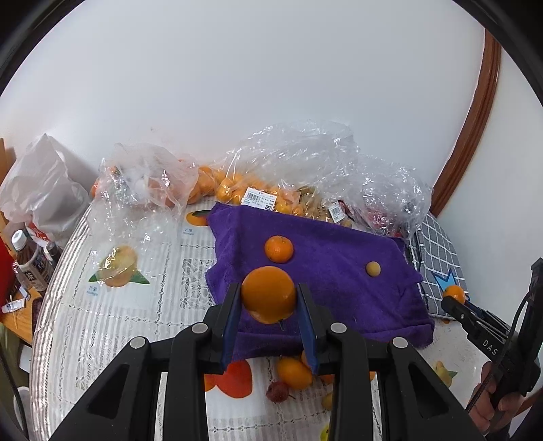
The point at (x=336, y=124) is seven inches above the work surface.
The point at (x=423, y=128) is eleven inches above the work surface.
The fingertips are five inches off the work surface.
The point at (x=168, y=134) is three inches above the work surface.
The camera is nine inches above the work surface.
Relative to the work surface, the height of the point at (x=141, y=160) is three inches.
